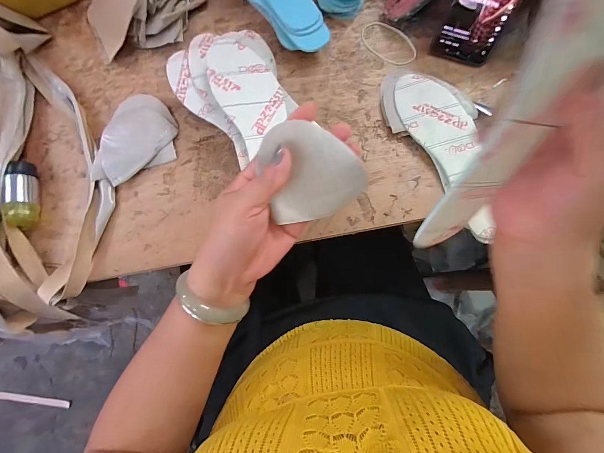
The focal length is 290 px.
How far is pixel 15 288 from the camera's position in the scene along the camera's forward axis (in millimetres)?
340

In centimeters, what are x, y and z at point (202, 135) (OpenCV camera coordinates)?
(-13.5, -12.3, 39.7)

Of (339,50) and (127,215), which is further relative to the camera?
(339,50)

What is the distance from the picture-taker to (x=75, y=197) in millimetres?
378

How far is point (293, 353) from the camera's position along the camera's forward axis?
0.320 m

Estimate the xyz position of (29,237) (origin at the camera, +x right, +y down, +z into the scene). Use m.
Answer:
(-0.335, 0.014, 0.360)

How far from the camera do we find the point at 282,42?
40.6 cm

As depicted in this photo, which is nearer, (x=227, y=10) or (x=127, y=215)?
(x=127, y=215)

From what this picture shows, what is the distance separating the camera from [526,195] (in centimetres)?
18.9

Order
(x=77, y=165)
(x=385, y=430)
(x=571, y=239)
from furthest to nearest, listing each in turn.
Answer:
(x=77, y=165) → (x=385, y=430) → (x=571, y=239)

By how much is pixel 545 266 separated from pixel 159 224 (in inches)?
15.20

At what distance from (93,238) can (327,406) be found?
328mm

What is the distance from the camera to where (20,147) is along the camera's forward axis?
384 millimetres

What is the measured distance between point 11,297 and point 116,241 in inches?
5.00

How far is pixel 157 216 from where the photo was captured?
0.371 m

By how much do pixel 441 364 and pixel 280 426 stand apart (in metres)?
0.203

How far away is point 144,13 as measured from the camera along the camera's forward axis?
40.7 cm

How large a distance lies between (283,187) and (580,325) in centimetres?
24.8

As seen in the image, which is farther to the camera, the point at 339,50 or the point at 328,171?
the point at 339,50

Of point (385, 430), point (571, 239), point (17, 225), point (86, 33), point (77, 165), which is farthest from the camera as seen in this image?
point (86, 33)

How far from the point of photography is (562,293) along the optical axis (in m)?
0.209

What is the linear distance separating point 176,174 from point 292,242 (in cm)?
21.1

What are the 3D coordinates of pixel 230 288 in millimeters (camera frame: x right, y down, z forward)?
(-63, 54, 256)
